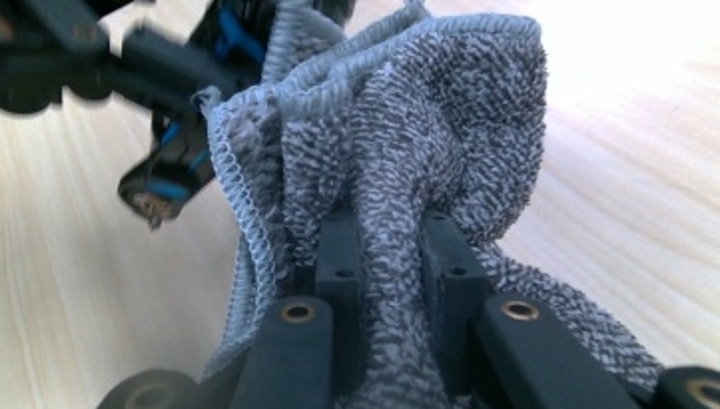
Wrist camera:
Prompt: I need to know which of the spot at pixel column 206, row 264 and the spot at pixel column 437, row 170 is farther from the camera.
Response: the spot at pixel column 206, row 264

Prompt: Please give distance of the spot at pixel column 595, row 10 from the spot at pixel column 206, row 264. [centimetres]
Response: around 31.2 cm

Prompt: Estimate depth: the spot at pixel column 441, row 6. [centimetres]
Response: around 34.6 cm

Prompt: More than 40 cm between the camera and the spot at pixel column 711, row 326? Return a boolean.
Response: false

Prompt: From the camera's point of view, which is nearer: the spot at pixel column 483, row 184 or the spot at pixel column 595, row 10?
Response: the spot at pixel column 483, row 184

